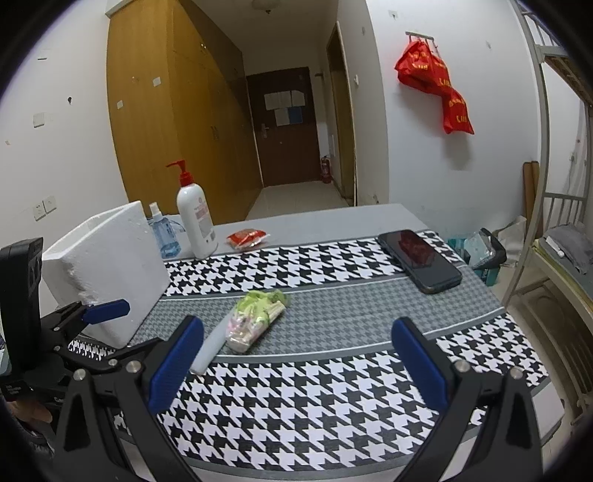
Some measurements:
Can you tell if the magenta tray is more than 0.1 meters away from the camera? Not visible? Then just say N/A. N/A
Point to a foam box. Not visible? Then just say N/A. 108,267
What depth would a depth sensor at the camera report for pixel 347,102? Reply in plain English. That's 2.191 meters.
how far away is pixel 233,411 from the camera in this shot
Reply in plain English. 0.170 meters, roughly.
